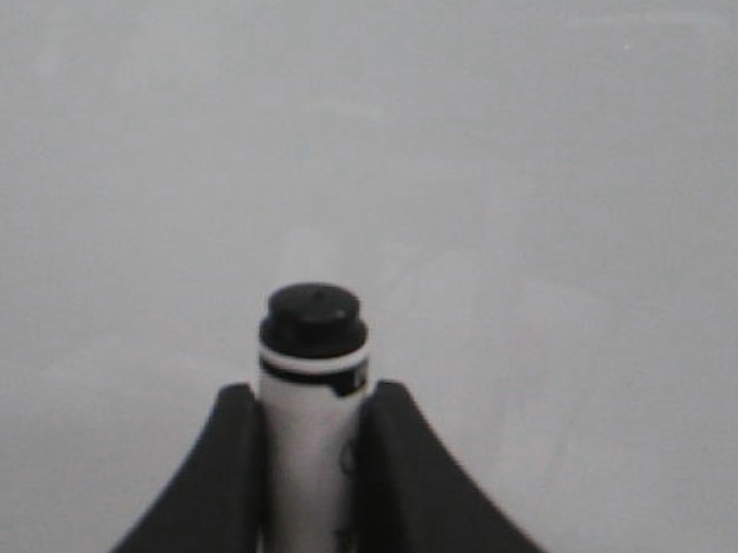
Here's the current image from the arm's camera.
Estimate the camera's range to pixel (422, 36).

216 mm

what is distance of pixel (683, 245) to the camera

214 mm

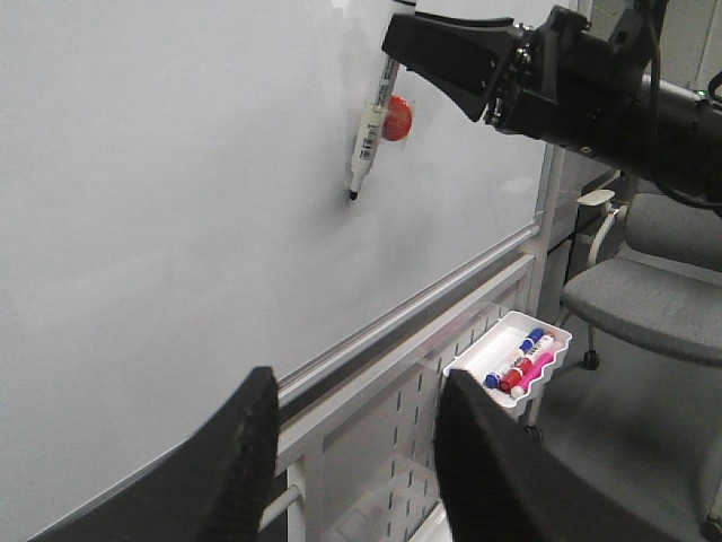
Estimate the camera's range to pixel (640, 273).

1587 mm

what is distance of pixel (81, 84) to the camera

220 mm

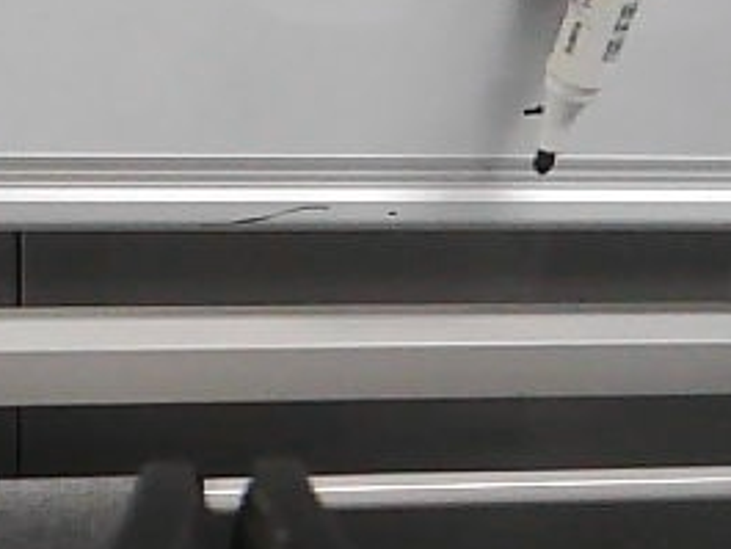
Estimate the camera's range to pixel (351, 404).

387 mm

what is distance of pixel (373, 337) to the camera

369 mm

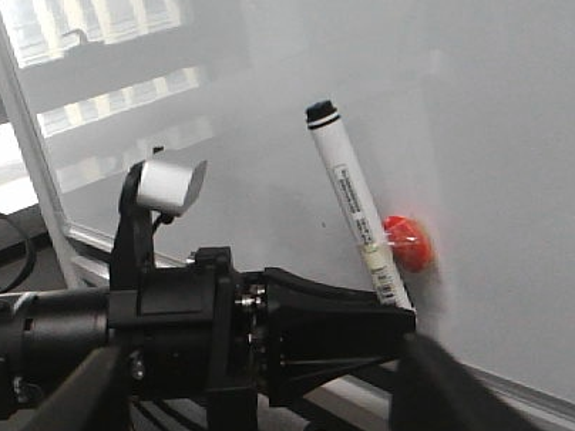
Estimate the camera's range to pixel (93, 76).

568 mm

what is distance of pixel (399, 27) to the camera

290 mm

